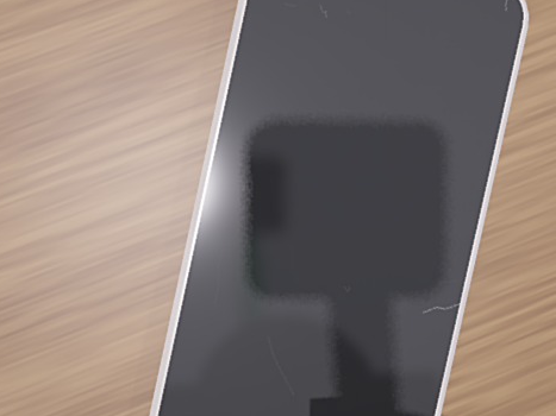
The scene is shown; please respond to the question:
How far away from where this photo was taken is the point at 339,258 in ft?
0.48

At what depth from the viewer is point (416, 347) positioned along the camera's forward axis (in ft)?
0.48

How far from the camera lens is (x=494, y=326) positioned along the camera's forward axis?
15.7 centimetres

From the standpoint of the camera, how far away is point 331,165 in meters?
0.15

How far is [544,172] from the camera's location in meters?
0.16

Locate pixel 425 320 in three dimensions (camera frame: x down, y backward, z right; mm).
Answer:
(28, -148, 36)

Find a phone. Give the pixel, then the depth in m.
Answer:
(332, 219), 0.146 m

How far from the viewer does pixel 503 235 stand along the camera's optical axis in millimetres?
157

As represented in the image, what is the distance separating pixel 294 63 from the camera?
145mm

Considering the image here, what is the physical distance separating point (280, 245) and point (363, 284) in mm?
23

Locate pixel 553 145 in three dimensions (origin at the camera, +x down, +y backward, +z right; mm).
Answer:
(-16, -157, 72)

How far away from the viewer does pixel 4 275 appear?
15.0 cm

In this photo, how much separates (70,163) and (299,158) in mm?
56
